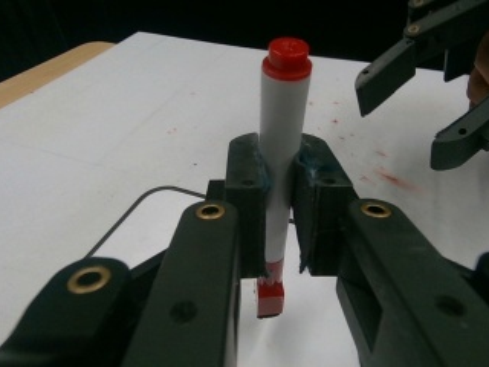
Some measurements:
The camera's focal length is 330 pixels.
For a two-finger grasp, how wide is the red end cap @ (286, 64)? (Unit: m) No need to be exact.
about 0.01 meters
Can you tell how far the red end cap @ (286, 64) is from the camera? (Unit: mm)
about 81 millimeters
